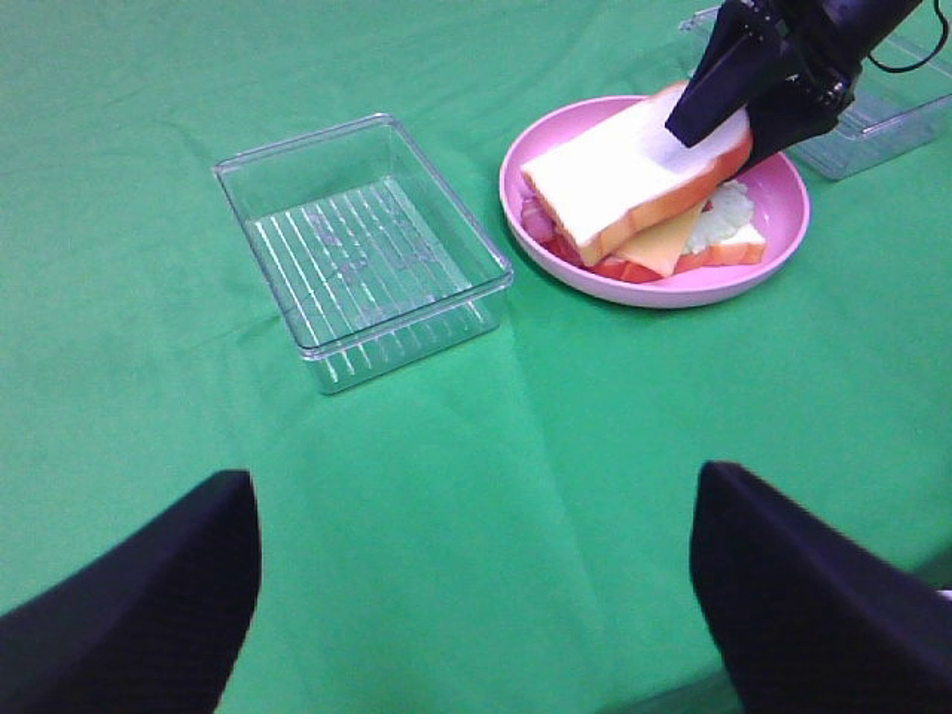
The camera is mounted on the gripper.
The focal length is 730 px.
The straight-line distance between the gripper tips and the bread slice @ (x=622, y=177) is 15 in.
